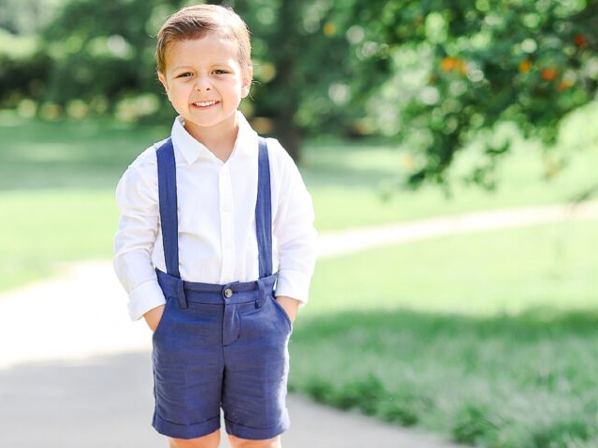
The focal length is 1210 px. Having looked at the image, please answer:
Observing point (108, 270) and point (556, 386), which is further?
point (108, 270)

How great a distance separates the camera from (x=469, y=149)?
9.55m

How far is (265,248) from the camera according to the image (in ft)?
11.6

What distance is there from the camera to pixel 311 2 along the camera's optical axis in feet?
99.9

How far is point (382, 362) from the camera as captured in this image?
7.32 metres

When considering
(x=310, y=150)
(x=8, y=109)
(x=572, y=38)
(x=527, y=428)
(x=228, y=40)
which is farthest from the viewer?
(x=8, y=109)

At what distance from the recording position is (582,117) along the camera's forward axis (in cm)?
1024

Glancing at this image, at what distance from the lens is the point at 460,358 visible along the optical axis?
25.0 feet

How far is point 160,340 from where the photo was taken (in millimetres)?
3507

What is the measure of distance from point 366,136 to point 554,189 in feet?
60.8

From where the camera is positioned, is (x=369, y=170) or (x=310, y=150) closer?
(x=369, y=170)

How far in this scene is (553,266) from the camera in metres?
15.3

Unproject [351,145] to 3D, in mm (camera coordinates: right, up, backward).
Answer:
(1901, 2834, -43559)

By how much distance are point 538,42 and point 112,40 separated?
2817cm

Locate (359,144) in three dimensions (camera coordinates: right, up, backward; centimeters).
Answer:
(219, 289, -4395)

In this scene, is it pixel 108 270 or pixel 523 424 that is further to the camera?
pixel 108 270

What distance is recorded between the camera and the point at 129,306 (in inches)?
140

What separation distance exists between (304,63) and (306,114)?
2.42 m

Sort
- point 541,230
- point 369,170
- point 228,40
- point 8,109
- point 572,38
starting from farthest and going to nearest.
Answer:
point 8,109, point 369,170, point 541,230, point 572,38, point 228,40

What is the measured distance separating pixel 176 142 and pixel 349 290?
31.3ft

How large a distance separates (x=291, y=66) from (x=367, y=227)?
1163cm

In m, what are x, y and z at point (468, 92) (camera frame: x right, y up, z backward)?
(1.19, 0.92, -8.47)

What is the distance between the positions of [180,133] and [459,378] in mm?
3586
